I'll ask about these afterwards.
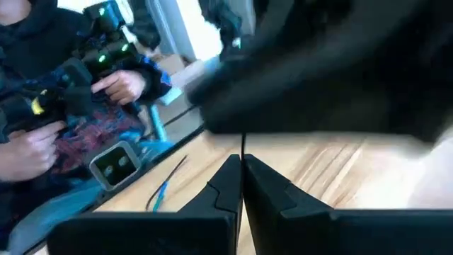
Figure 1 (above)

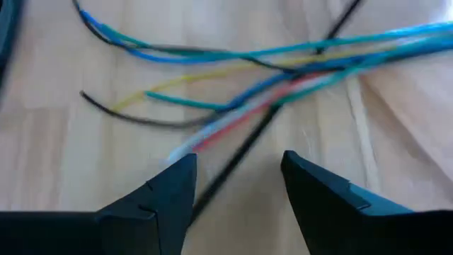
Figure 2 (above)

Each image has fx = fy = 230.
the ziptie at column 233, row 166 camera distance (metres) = 0.114
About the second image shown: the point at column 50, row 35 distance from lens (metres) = 0.140
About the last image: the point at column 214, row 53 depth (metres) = 0.129
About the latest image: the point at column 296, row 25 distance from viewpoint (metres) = 0.131
